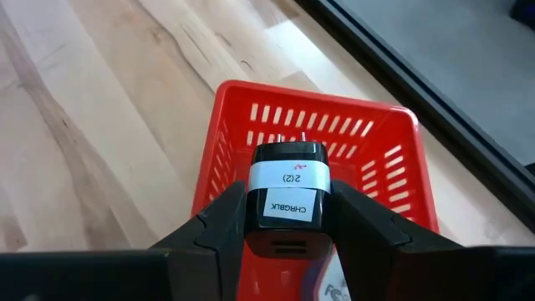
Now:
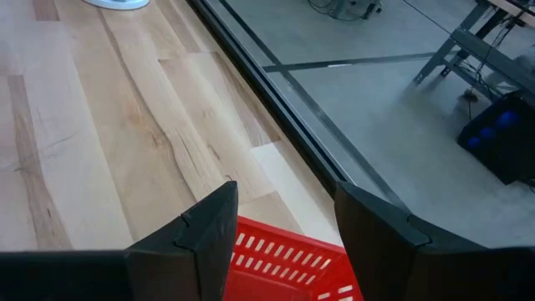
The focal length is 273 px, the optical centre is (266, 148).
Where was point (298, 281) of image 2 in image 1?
[337, 155]
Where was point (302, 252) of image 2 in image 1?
[338, 117]
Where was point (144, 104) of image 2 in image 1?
out of view
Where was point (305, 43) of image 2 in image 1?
out of view
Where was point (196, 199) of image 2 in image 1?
[213, 89]
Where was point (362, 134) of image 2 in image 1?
[393, 26]
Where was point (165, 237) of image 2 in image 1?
on the gripper
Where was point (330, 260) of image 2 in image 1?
[372, 123]
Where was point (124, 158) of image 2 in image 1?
[127, 59]
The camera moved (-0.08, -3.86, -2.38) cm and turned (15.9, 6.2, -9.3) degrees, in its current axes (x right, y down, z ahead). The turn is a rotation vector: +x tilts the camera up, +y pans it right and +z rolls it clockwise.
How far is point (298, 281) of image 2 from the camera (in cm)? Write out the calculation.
Match in image 1: (337, 155)
Lens distortion: small
With the camera's turn undone = (337, 155) rotated by (-15.9, -6.2, 9.3) degrees = (301, 242)
Shift in y = 242 - 281 = -39 px
Pixels from centre = 242 - 148 = 94 px
Depth = (focal length · move down - pixels from centre · move ahead) / shift = (273 · (-3.86) - 94 · (-2.38)) / (-39) = (-1053.78 - (-223.72)) / (-39) = -830.06 / (-39) = 21.3 cm
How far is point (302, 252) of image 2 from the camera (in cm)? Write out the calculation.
Match in image 1: (338, 117)
Lens distortion: small
With the camera's turn undone = (338, 117) rotated by (-15.9, -6.2, 9.3) degrees = (306, 203)
Shift in y = 203 - 252 = -49 px
Pixels from centre = 203 - 148 = 55 px
Depth = (focal length · move down - pixels from centre · move ahead) / shift = (273 · (-3.86) - 55 · (-2.38)) / (-49) = (-1053.78 - (-130.9)) / (-49) = -922.88 / (-49) = 18.8 cm
